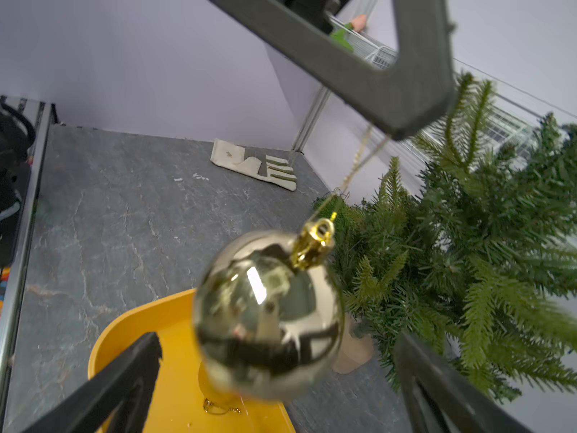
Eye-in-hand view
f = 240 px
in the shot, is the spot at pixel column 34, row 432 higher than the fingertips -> no
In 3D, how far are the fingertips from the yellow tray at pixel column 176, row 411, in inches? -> ~11.1in
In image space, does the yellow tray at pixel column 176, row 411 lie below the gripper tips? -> yes
